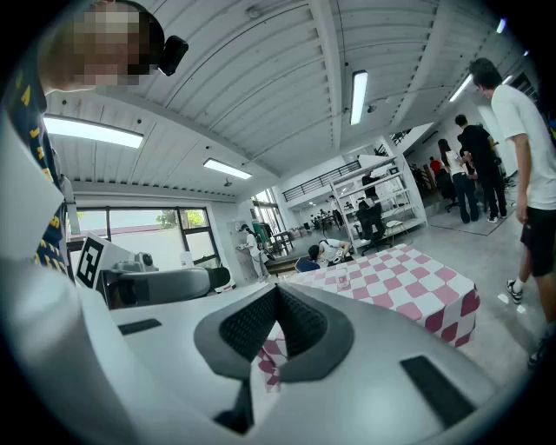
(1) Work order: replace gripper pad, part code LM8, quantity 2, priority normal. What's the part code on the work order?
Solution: LM8
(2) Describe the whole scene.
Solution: A wide-angle view shows a large, bright indoor space with a white ribbed ceiling and strip lights. A gripper fills the foreground, with a table under a checkered cloth just beyond it. Several people stand or sit around the room, and there are windows on the left and white shelving further back.
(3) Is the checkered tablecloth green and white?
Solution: No, it's pink and white.
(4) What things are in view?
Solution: A gripper, a checkered tablecloth on a table, several people, white shelving, windows, ceiling lights and a black-and-white square marker.
(5) I want the one farther from the camera, point 240,196 or the point seen at 342,277. Format: JSON
Solution: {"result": "point 240,196"}
